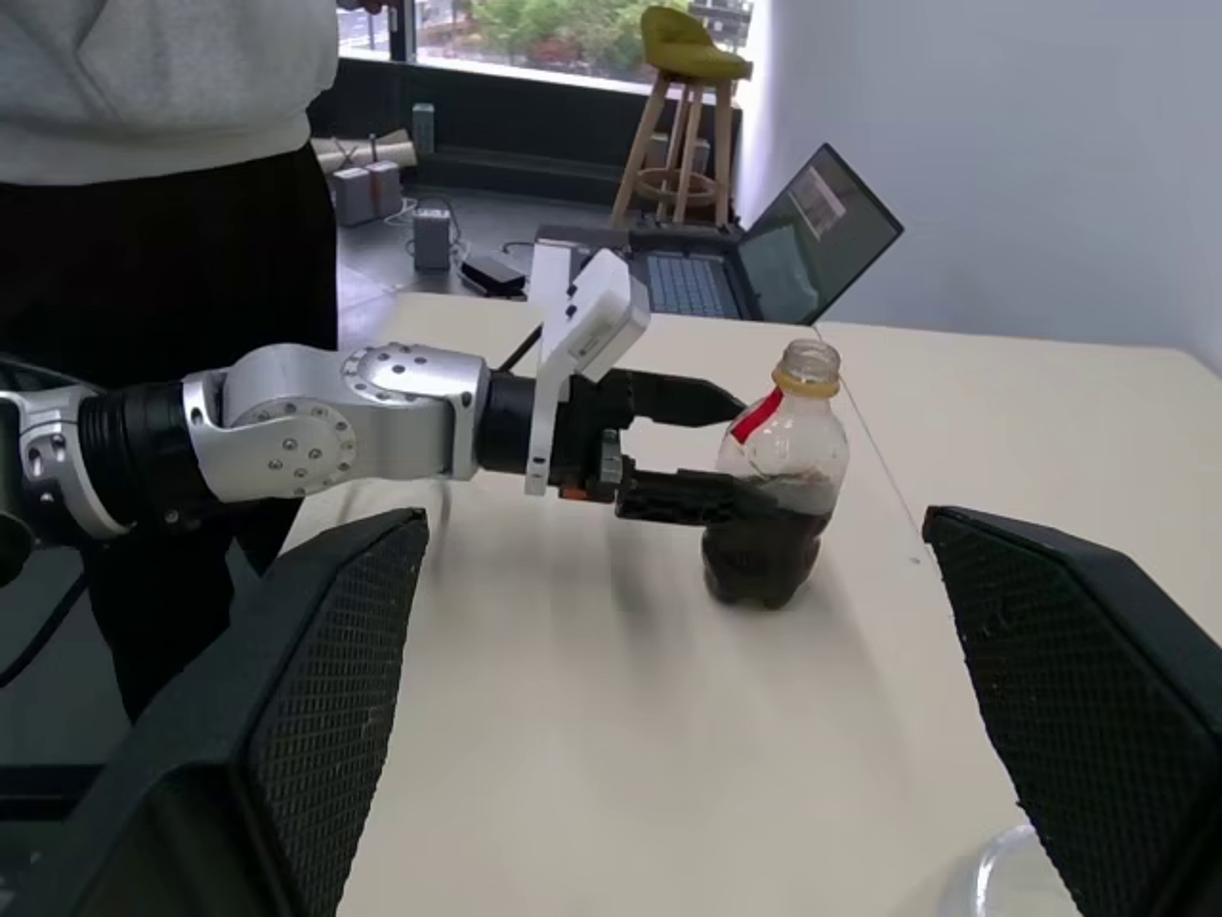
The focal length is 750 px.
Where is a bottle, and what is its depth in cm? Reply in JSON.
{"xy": [787, 444], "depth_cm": 34.3}
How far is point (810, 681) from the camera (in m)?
0.34
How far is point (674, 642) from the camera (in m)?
0.35
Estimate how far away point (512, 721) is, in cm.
30.9
